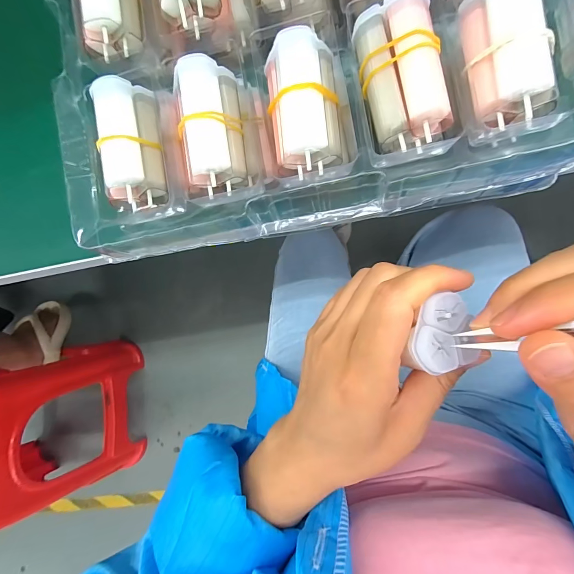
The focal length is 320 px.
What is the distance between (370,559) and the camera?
16.4 cm

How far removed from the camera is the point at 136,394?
0.899m

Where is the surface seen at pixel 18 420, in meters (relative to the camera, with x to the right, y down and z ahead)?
(-0.513, 0.256, 0.616)

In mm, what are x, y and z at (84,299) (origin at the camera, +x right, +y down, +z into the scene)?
(-614, 39, 979)

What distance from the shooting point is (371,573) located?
0.159m

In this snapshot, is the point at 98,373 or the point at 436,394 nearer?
the point at 436,394

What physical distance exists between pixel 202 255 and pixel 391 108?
0.882 meters

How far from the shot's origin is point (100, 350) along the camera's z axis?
873mm

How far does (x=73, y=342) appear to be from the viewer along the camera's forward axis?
94.9 centimetres

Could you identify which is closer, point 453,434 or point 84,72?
point 84,72

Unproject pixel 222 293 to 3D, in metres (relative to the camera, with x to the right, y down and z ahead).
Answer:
(-0.201, 0.020, 1.003)

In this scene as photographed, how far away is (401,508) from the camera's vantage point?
0.191 metres

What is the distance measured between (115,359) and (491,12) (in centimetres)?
96.1

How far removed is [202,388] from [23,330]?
47.2 cm

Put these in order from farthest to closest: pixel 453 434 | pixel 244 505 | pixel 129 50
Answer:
pixel 453 434 → pixel 129 50 → pixel 244 505

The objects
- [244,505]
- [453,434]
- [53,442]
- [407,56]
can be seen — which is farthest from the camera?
[53,442]

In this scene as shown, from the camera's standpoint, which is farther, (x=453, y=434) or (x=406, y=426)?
(x=453, y=434)

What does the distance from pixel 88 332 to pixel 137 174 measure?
963 mm

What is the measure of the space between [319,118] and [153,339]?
947 millimetres

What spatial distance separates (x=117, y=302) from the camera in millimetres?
998

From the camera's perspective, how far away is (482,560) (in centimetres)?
15.7

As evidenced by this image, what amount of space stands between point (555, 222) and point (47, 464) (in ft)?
5.361

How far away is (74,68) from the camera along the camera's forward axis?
197 millimetres
